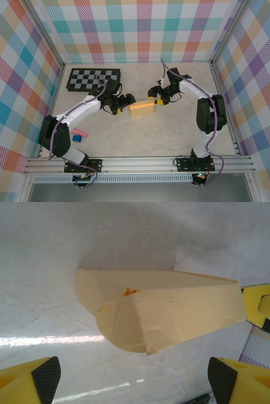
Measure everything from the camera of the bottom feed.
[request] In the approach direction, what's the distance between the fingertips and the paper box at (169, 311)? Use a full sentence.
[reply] The remaining forward travel before the fingers are even with the paper box at (169, 311) is 3.6 cm.
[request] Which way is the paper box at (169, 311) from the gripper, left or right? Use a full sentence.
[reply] Relative to my fingers, the paper box at (169, 311) is on my right.
